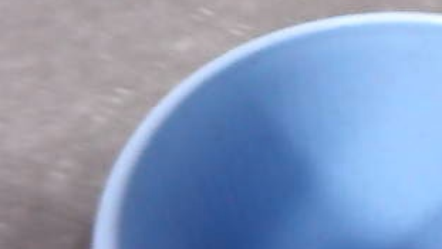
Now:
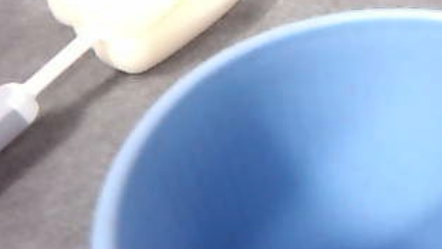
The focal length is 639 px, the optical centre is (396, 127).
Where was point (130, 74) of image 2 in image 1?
hidden
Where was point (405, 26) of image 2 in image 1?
moved
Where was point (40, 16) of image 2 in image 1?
hidden
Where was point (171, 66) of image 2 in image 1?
hidden
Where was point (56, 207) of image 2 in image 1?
out of view
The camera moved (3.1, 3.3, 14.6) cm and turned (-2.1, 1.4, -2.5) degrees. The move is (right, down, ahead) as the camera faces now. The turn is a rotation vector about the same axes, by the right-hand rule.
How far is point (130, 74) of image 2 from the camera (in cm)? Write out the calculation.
Same point in image 1: hidden, so can't triangulate
Estimated depth ~ 26.6 cm
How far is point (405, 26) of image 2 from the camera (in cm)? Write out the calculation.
Same point in image 1: it moved, so can't triangulate
Estimated depth ~ 10.5 cm
